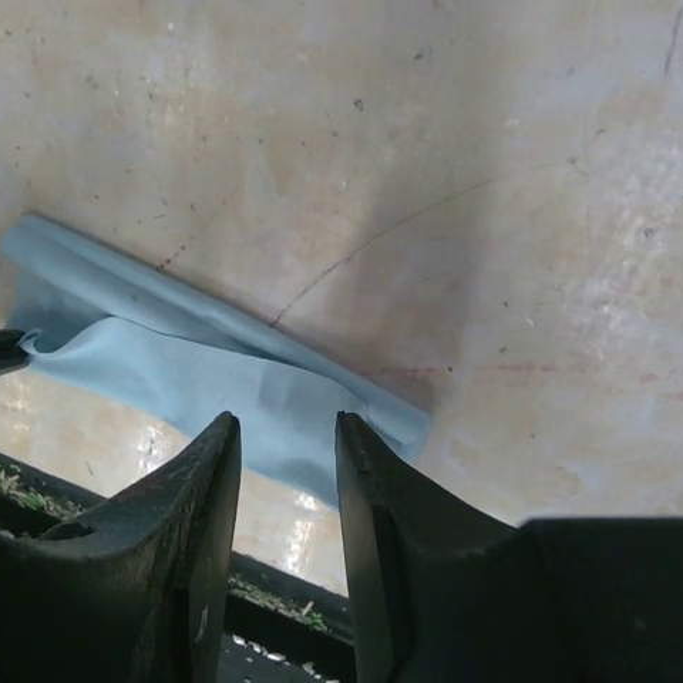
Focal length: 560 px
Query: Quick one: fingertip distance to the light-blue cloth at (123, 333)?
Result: approx. 2.6 in
